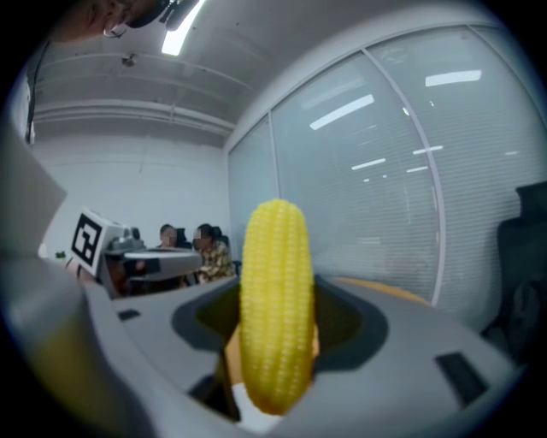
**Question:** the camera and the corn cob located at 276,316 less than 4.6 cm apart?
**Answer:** Nope

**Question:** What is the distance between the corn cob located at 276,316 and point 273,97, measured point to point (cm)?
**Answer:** 178.5 cm

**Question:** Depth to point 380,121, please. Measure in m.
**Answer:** 0.518 m

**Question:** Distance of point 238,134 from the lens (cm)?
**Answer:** 172.2 cm

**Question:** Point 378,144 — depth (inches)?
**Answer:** 22.0 in

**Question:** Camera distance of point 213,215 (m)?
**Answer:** 1.897 m

